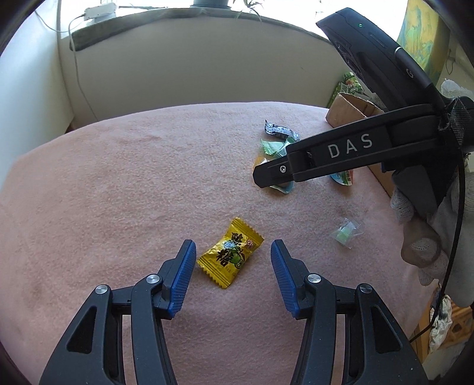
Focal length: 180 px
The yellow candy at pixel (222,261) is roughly 0.023 meters across.
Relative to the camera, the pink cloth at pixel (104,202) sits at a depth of 0.135 meters.
